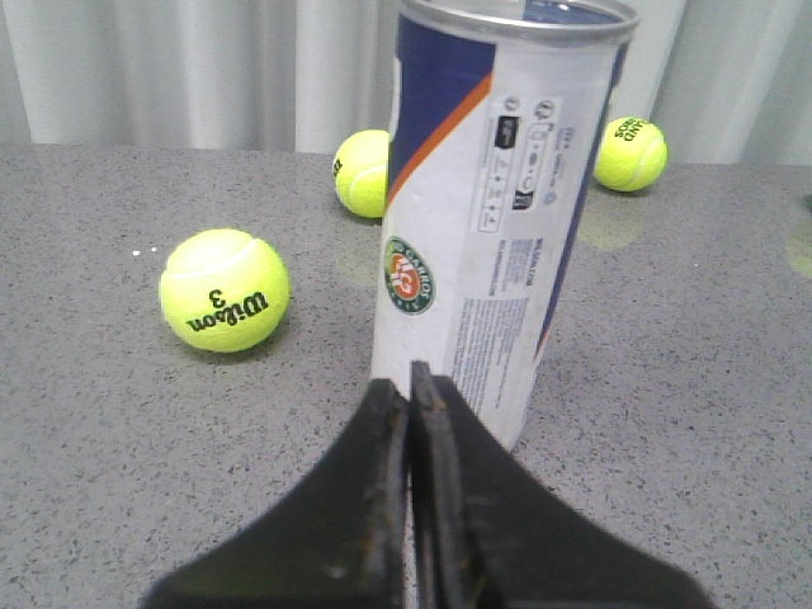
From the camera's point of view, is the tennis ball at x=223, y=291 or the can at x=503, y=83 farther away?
The tennis ball
